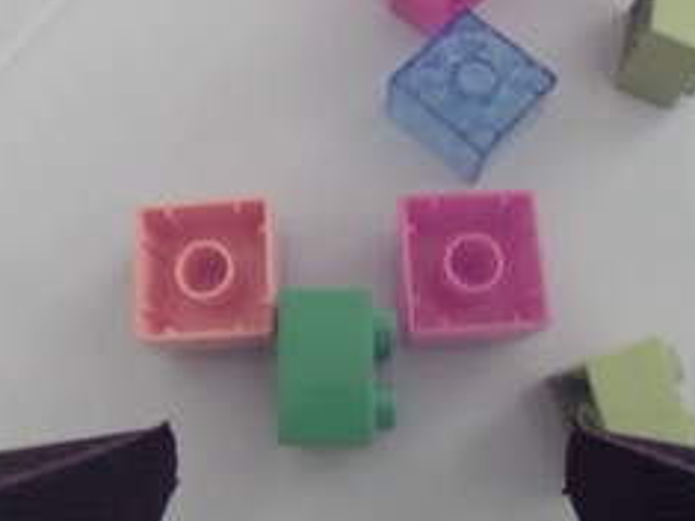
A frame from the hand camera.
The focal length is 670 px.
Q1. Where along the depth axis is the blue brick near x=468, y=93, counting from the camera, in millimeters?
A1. 160

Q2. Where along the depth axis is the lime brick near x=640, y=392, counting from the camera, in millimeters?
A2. 130

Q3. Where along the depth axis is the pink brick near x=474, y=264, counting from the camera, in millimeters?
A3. 151

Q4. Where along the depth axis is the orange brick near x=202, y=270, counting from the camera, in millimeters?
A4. 151

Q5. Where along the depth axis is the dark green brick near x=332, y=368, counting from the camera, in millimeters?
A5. 131

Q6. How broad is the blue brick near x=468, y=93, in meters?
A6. 0.03

